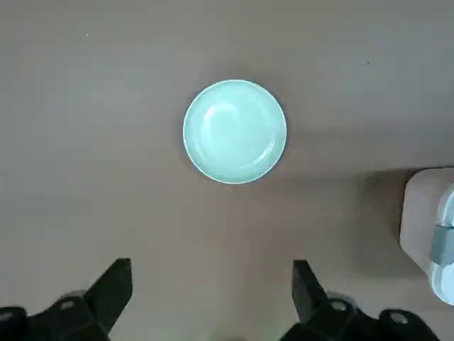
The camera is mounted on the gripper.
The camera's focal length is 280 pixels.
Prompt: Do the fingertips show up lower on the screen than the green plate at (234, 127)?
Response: Yes.

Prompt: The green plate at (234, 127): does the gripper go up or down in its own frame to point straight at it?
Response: Up.

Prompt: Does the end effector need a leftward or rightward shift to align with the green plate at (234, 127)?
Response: Right.

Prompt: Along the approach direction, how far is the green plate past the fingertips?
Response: ~40.4 cm.

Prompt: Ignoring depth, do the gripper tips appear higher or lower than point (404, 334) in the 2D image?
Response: Higher.

